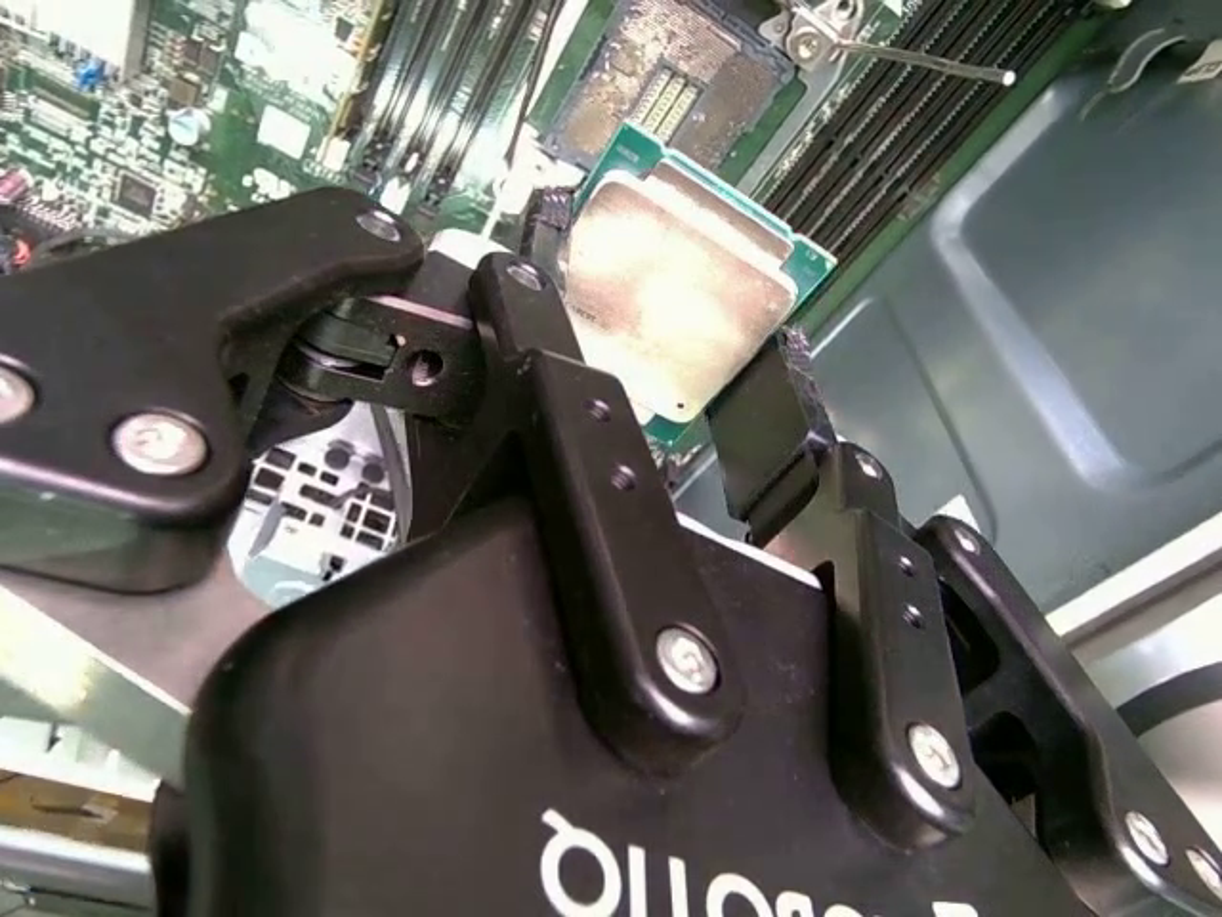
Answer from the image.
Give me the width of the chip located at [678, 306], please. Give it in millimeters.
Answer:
Something like 46 mm.
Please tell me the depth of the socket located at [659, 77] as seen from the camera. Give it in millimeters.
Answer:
The socket located at [659, 77] sits about 213 mm away.
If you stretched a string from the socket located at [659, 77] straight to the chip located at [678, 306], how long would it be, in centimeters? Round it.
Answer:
I get 10 cm.
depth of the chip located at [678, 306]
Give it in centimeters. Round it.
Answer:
Roughly 15 cm.
